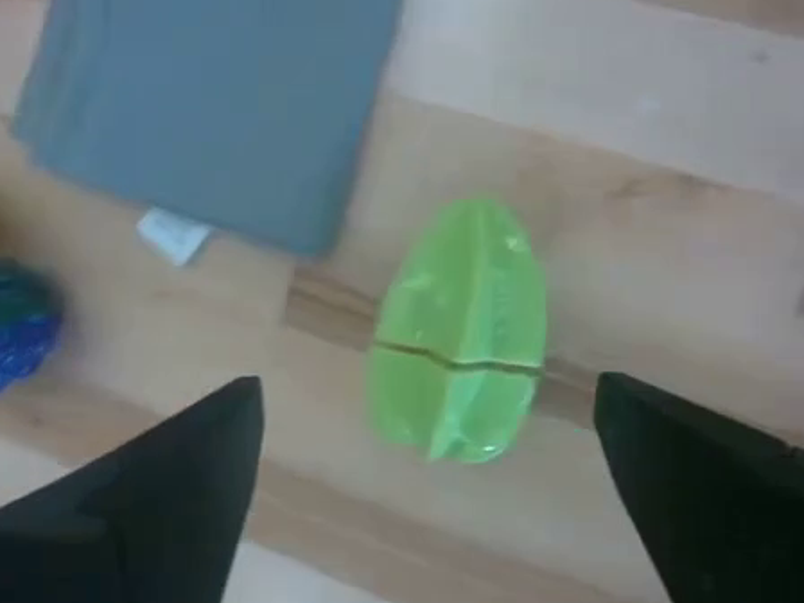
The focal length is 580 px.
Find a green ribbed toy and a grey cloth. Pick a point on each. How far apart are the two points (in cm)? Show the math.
Green ribbed toy: pixel (454, 361), depth ≈ 16.2 cm
Grey cloth: pixel (200, 94), depth ≈ 19.2 cm
Difference across the image ≈ 11.7 cm
Depth difference = 19.2 − 16.2 = 3.0 cm
Straight-line distance = √(difference across the image² + depth difference²) = √(11.7² + 3.0²) = 12.1 cm
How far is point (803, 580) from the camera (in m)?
0.061
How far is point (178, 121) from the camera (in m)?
0.194
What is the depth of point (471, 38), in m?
0.183
